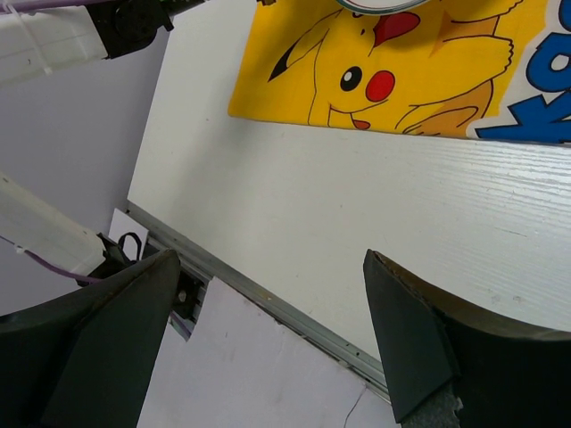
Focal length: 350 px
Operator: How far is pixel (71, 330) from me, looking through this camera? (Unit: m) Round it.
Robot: 0.08 metres
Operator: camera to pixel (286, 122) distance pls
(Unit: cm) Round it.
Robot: 47 centimetres
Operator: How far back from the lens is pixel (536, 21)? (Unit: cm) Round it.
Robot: 29 centimetres
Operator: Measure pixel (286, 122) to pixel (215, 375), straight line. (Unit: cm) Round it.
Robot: 38 centimetres
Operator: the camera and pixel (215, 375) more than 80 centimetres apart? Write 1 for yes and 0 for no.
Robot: 0
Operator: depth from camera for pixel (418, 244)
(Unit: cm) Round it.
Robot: 33 centimetres
